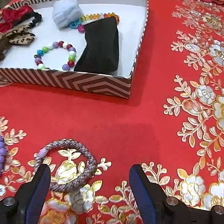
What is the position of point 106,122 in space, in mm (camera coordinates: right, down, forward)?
(-6, 11, 180)

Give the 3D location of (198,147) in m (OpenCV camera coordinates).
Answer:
(0.092, 0.035, 0.159)

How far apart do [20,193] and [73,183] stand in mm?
73

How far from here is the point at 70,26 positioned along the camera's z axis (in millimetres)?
261

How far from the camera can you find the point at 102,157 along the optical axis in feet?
0.533

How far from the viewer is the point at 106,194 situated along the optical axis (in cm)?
14.5

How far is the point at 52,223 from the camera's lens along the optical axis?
13.1cm

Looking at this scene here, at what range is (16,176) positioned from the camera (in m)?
0.155

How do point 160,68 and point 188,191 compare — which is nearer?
point 188,191

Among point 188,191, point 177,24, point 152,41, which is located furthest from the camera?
point 177,24

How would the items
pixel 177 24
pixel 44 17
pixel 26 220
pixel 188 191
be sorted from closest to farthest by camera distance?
pixel 26 220, pixel 188 191, pixel 177 24, pixel 44 17

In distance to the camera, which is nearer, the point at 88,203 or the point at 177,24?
the point at 88,203

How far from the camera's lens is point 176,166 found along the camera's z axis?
0.500 feet

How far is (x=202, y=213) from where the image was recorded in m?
0.070

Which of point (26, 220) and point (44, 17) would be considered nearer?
point (26, 220)

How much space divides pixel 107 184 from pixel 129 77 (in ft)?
0.333

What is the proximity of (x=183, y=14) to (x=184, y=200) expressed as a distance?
1.047 feet

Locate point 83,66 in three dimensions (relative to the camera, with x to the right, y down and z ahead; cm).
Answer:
(-3.1, -5.2, 18.5)

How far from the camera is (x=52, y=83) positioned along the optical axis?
196 millimetres

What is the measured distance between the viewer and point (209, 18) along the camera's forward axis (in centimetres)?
27.5

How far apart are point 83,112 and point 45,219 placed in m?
0.123

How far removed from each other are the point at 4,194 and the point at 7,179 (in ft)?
0.061

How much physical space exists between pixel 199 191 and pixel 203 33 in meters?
0.253
